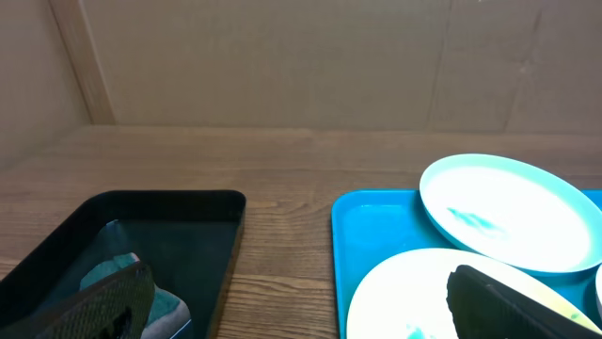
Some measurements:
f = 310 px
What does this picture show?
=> A wooden surface holds a black tray with a crumpled teal and grey item on the left and a blue tray with pale plates on the right, with dark gripper fingers in front.
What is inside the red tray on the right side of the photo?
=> The tray is blue; it holds plates.
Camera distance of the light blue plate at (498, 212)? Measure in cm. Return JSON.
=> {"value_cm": 36.0}
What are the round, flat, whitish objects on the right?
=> Plates
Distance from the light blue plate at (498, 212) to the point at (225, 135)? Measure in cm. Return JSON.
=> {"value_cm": 46.9}
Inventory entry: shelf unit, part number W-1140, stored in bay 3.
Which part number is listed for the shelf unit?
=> The shelf unit's part number is W-1140.
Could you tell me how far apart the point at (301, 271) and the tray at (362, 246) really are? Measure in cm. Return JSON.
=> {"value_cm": 7.3}
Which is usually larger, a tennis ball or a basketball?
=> A basketball is usually larger than a tennis ball.
